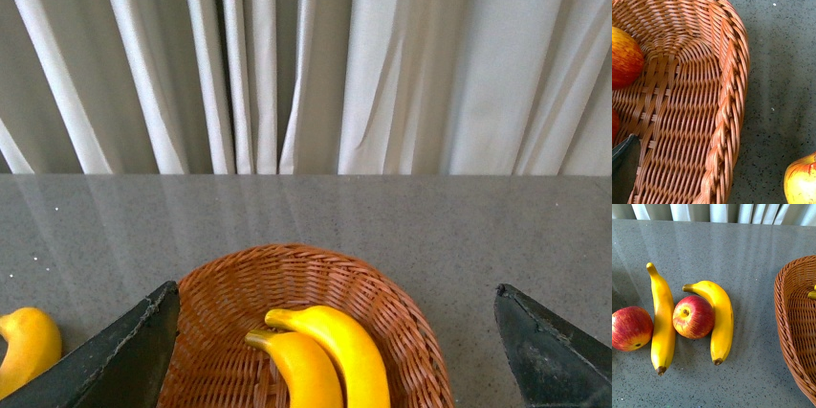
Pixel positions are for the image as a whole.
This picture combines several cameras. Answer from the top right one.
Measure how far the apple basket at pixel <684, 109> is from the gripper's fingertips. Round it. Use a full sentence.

The apple basket at pixel <684, 109> lies roughly 0.16 metres from the fingertips.

